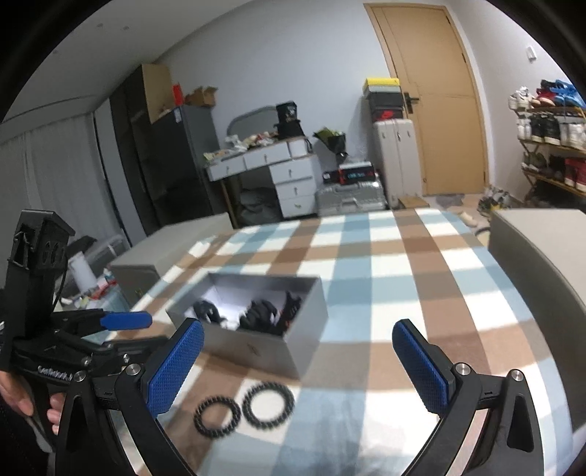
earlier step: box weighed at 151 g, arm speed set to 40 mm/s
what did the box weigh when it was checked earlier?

the box weighed 151 g.

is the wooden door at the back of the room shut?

yes, the door at the back is shut.

Looking at this photo, what's the depth of the door located at (435,98)?

1.429 meters

Tell me how far into the scene the grey box located at (264,347) sits, measured from the camera.

0.191 meters

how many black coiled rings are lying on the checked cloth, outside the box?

two rings

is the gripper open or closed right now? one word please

open

